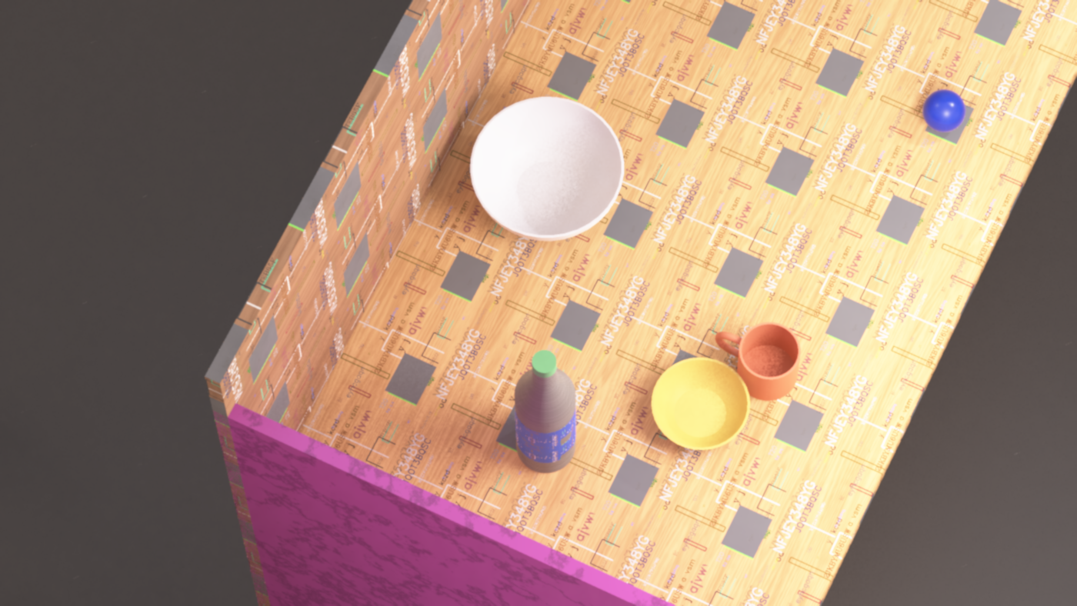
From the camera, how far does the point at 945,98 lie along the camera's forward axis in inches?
213.12

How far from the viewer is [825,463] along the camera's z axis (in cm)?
528.8

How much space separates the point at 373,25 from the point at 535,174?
1123 millimetres

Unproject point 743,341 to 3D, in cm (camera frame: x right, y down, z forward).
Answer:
(26.1, 4.9, 527.1)

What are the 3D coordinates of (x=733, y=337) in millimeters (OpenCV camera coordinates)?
(248, 44, 5278)

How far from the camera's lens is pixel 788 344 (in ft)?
17.43

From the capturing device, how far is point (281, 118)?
6.44 m

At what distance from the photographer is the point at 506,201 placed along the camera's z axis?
541.6cm

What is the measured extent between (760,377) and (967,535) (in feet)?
3.37

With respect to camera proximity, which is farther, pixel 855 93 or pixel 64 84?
pixel 64 84

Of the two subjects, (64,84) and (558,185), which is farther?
(64,84)

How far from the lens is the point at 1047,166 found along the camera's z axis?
20.990 feet

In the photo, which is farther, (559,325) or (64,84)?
(64,84)

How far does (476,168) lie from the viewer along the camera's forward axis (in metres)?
5.38

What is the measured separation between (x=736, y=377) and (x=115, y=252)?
1.41 metres

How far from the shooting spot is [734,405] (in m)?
5.30

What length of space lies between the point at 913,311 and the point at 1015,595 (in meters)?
0.91
